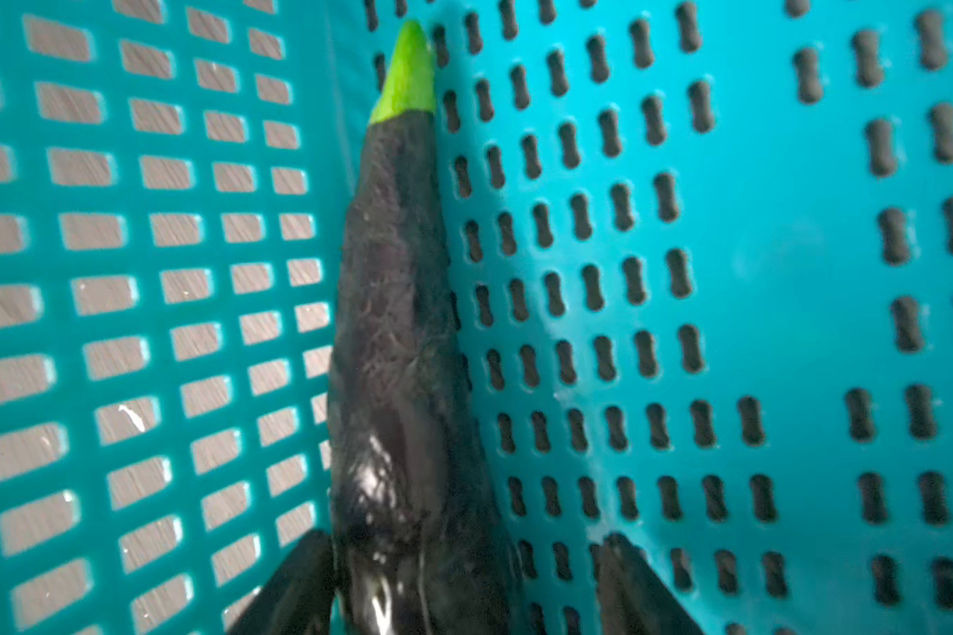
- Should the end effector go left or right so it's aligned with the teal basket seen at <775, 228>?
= right
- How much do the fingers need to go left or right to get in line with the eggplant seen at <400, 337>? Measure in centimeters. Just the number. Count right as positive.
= -1.8
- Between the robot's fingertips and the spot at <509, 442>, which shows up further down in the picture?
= the robot's fingertips
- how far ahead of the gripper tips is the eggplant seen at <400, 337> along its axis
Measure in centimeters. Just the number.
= 2.4
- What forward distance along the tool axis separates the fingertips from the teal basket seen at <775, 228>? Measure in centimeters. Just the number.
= 2.5
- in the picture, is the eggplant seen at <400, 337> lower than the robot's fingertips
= no
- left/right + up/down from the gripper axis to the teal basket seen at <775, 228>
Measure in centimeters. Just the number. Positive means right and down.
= (5.8, -5.7)
